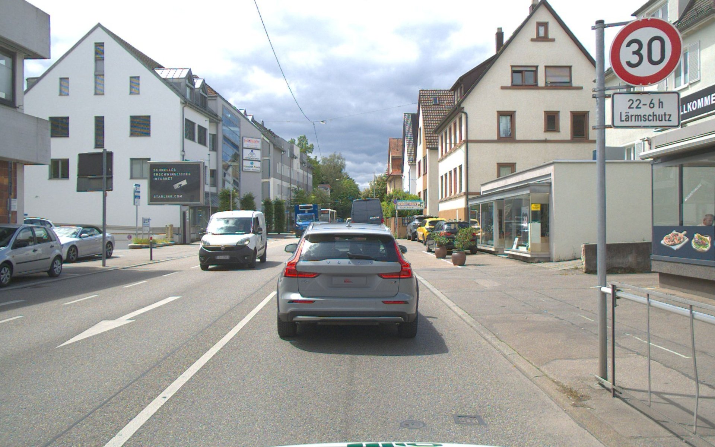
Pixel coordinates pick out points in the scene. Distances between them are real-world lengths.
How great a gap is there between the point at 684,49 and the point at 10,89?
2147 cm

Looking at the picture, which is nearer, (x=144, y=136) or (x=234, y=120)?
(x=144, y=136)

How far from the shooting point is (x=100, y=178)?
2118 cm

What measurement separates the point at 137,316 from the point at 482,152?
27700 millimetres

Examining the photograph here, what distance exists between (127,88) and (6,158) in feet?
101

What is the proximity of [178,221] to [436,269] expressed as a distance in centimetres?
3315

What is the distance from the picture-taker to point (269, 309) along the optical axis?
34.8 feet

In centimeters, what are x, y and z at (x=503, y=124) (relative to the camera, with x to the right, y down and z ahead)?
(818, -531, 3508)

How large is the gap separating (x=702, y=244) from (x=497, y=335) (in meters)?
5.71

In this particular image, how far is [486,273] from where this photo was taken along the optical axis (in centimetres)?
1732

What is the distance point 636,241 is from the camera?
16.6 m

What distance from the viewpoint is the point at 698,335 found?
7835 millimetres

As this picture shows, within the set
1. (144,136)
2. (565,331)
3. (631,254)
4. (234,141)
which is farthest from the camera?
(234,141)

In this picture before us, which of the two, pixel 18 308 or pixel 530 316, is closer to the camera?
pixel 530 316

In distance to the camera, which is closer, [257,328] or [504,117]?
[257,328]

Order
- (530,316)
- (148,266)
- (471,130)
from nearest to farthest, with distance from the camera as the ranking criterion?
(530,316) → (148,266) → (471,130)

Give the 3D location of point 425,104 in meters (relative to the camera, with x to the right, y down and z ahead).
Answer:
(5.61, -9.90, 54.09)

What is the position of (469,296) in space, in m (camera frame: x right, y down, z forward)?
(2.14, 1.47, 12.16)

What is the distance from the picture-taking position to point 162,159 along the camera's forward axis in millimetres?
47643

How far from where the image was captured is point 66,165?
2097 inches

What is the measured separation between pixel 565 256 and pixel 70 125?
4238 cm

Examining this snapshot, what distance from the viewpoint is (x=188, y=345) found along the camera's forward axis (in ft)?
24.3

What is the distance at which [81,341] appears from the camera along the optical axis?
7712 millimetres
